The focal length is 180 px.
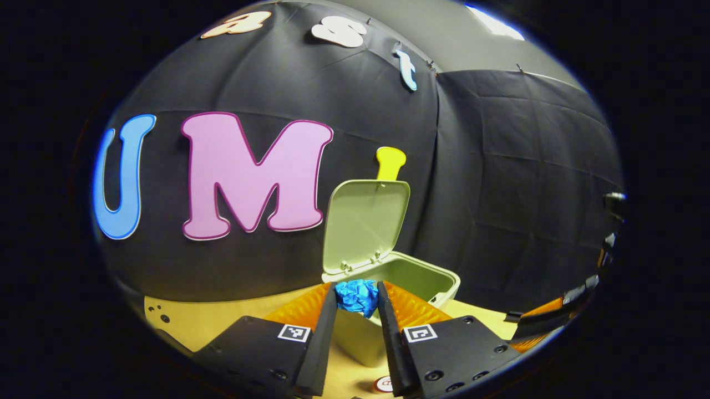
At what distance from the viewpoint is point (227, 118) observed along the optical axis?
0.833 feet

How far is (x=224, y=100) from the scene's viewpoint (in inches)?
9.14

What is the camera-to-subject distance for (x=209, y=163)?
25.6 centimetres

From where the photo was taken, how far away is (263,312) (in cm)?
37.6

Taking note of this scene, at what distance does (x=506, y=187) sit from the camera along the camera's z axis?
2.029ft

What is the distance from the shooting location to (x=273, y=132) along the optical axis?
33.5cm

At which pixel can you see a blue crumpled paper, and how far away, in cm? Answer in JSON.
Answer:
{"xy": [358, 297], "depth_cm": 11.9}

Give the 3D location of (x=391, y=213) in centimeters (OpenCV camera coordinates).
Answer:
(7.4, 2.3, 35.5)

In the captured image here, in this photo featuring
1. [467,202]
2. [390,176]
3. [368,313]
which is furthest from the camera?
[467,202]

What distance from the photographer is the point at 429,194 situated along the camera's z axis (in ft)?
3.028

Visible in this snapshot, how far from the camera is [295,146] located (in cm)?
37.4

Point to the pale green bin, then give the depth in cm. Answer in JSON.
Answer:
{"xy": [424, 280], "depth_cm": 34.1}

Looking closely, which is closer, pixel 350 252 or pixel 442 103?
pixel 350 252

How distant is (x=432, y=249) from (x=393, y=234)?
0.641m

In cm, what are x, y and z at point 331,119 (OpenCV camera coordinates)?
(-6.2, -25.0, 41.5)

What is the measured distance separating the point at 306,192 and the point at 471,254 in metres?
0.829

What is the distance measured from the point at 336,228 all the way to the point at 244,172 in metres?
0.239

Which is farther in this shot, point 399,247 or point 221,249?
point 399,247

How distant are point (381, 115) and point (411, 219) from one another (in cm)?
57.4
